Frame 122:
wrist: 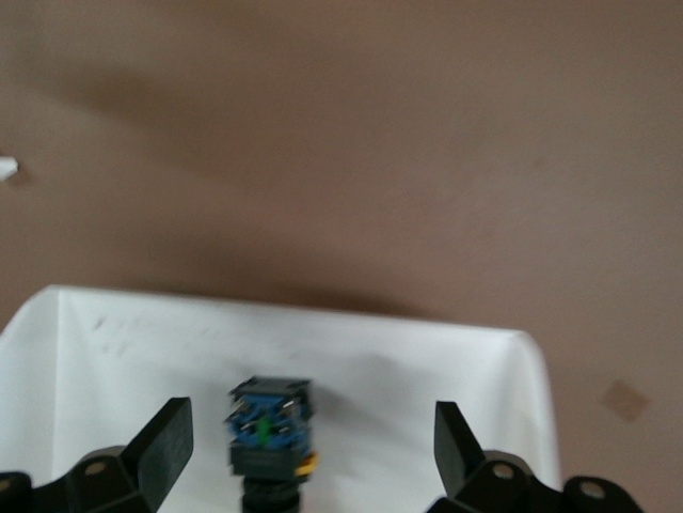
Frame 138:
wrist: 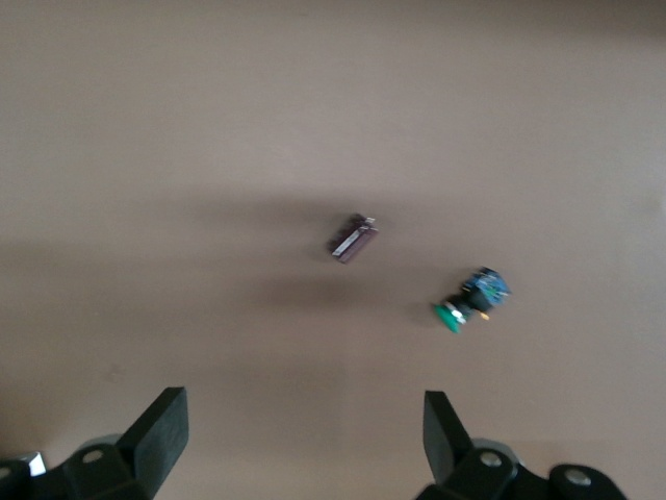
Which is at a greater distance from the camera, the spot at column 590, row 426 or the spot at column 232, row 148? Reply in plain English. My answer is the spot at column 590, row 426.
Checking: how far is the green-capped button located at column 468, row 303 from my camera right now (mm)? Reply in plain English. Roughly 448 millimetres.
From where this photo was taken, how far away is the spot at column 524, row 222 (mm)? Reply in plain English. That's 453 millimetres.
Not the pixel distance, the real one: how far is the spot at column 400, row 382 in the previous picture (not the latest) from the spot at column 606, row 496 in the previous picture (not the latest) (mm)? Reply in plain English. It comes to 145 millimetres.
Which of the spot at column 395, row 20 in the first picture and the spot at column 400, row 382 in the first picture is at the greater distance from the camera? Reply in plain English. The farther one is the spot at column 395, row 20 in the first picture.
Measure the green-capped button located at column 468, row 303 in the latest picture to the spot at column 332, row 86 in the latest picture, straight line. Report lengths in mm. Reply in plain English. I'd say 277 millimetres.
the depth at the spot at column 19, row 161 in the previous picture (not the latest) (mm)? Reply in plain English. I'd estimate 394 millimetres.
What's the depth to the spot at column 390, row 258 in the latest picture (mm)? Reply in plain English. Looks like 456 millimetres.
